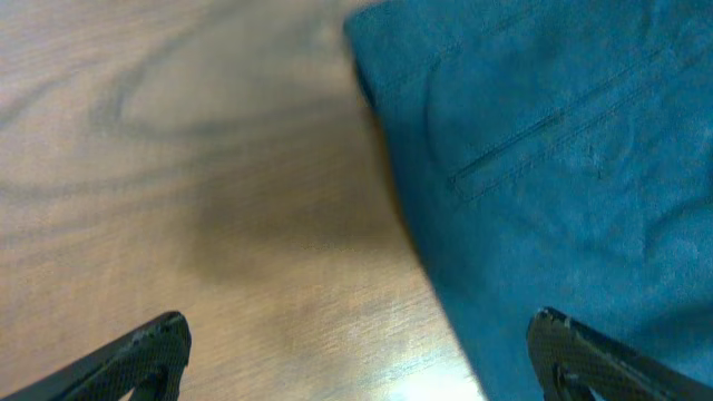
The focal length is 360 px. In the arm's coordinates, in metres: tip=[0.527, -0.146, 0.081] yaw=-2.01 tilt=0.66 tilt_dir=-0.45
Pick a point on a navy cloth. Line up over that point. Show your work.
Navy cloth: pixel (540, 98)
Spot straight below the gripper: (356, 305)
Gap right in the image ≈ 0.100 m
Gap up in the image ≈ 0.109 m
Image right, in the arm's axes = (cos(yaw), sin(yaw)) = (cos(-2.01), sin(-2.01)) = (-0.425, -0.905)
Image up, in the arm's axes = (-sin(yaw), cos(yaw)) = (0.905, -0.425)
Move = gap right × image right + gap up × image up = 0.100 × (-0.425, -0.905) + 0.109 × (0.905, -0.425) = (0.056, -0.137) m
New position = tip + move = (0.527, -0.146) + (0.056, -0.137) = (0.583, -0.283) m
Length of the move = √(0.056² + (-0.137)²) = 0.148 m
Lined up before the move (within 0.02 m)? 0.148 ≥ 0.02, so no
